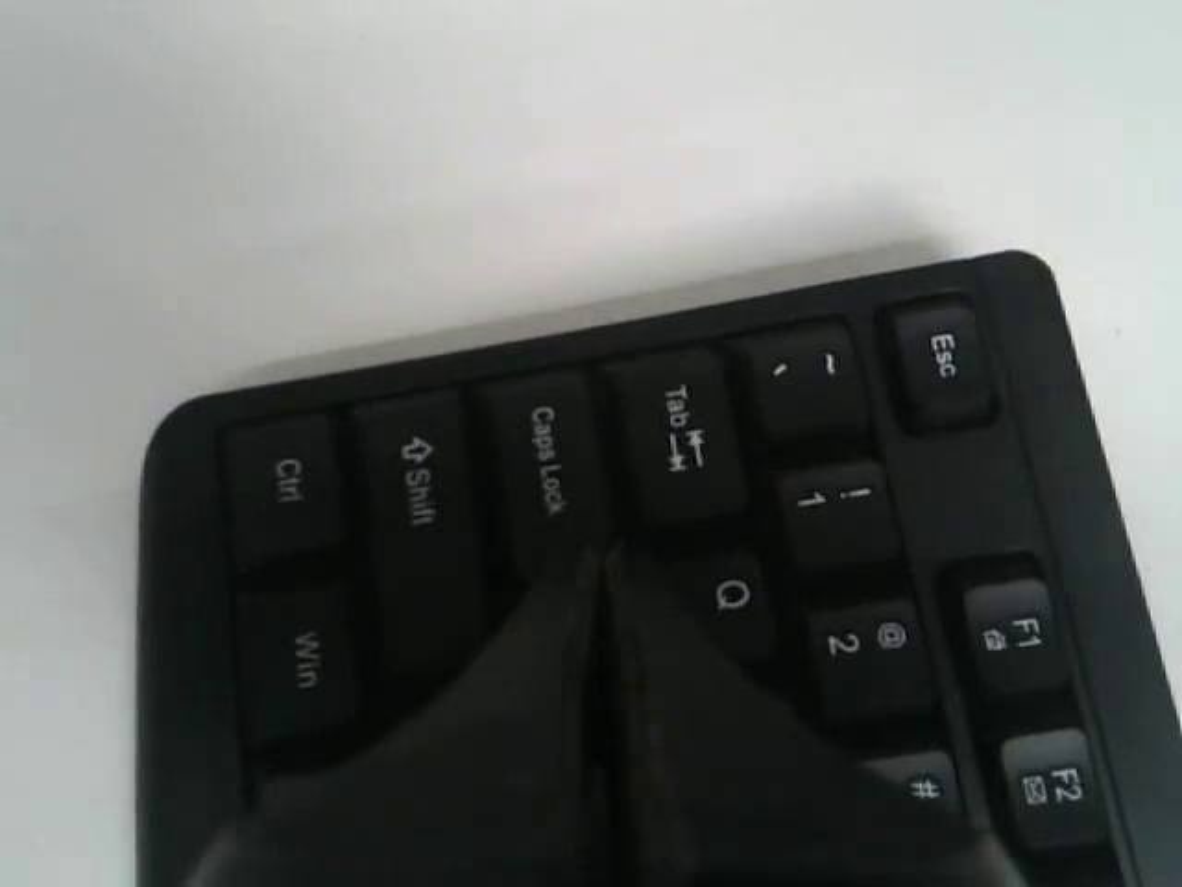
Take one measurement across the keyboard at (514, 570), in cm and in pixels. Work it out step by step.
True size ≈ 13.7 cm
Opposite edges: (141, 570), (1134, 570)
Size in pixels = 1134 - 141 = 993 px
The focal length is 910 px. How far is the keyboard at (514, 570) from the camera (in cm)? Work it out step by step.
Depth = focal length · true size / size in pixels = 910 · 13.7 / 993 = 12.6 cm
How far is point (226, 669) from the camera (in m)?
0.127
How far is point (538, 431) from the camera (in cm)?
12.8
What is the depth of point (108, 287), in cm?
15.3
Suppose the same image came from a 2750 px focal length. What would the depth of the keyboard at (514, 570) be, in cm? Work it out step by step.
Depth = focal length · true size / size in pixels = 2750 · 13.7 / 993 = 37.9 cm
